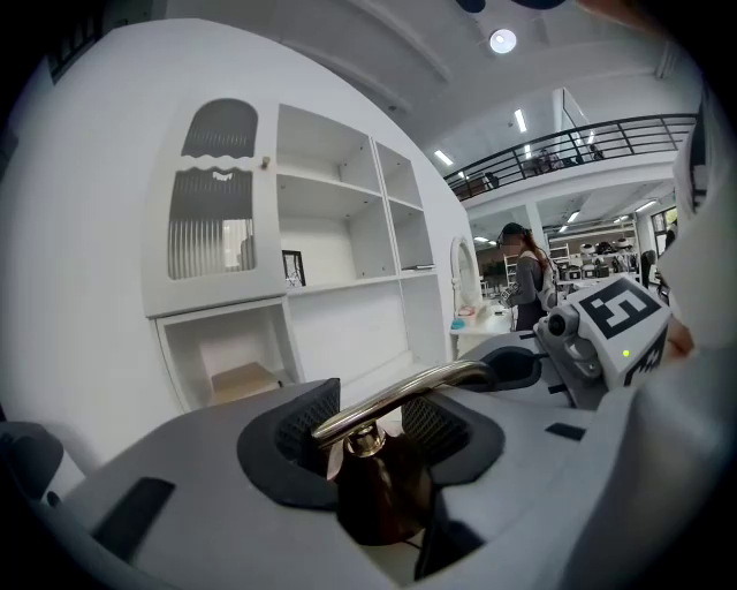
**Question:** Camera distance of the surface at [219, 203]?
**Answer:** I'd estimate 27.9 centimetres.

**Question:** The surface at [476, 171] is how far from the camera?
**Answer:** The surface at [476, 171] sits about 346.7 centimetres away.

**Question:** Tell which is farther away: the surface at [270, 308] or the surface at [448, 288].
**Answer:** The surface at [448, 288] is further away.

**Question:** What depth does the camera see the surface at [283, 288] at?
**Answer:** 36.3 centimetres, roughly.

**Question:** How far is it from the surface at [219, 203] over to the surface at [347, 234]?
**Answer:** roughly 56.9 centimetres

